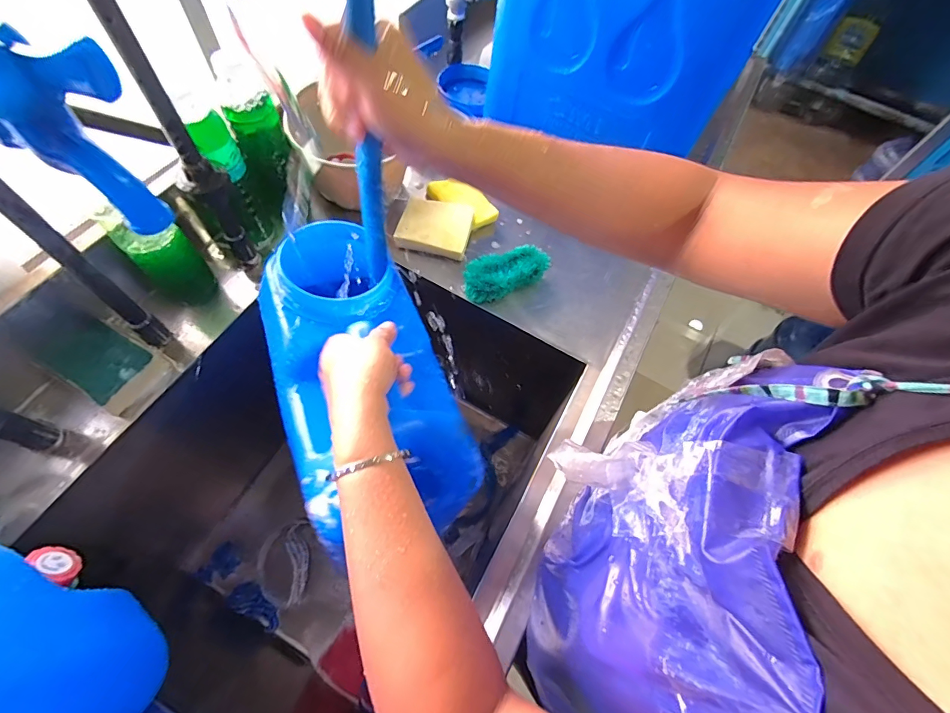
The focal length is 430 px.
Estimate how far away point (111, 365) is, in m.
0.48
